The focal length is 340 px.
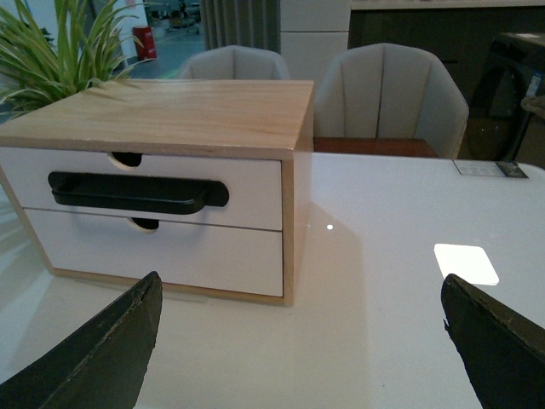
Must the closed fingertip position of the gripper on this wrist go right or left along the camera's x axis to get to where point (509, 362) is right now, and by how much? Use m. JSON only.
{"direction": "right", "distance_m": 0.045}

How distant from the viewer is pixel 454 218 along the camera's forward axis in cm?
59.2

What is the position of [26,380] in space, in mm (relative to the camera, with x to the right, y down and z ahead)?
(-44, 31, 61)

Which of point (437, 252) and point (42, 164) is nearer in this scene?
point (42, 164)

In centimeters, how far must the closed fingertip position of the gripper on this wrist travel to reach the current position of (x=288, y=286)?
31.0

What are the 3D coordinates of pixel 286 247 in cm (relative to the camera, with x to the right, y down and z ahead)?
(1.5, 4.2, 36.6)

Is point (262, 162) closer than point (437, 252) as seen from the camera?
Yes

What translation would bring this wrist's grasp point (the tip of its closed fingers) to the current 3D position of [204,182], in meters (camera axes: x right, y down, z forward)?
(-0.075, -0.048, 0.236)

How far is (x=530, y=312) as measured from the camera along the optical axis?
42.2 cm

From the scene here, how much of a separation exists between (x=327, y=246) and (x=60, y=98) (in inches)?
20.32

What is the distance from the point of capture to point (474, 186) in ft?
2.24

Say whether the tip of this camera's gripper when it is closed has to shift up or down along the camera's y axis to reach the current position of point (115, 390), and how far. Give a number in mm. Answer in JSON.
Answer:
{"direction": "down", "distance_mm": 18}

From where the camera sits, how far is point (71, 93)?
0.59 meters

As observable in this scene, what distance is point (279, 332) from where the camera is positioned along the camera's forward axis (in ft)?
1.31

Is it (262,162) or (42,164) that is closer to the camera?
(262,162)

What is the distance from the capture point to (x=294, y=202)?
333mm

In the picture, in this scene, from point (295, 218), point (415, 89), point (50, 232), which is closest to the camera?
point (295, 218)

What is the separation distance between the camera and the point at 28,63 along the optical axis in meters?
0.56

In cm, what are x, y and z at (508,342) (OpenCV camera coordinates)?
(5.2, 3.0, 7.4)

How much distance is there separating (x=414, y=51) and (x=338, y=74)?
0.870ft

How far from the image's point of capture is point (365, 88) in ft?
3.84

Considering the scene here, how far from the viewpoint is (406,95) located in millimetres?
1160

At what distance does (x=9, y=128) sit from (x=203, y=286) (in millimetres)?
285

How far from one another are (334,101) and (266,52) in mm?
297

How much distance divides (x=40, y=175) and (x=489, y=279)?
0.59 m

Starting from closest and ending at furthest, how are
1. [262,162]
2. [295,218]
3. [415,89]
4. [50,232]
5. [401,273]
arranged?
[262,162], [295,218], [50,232], [401,273], [415,89]

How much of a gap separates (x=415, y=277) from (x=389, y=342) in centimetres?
12.4
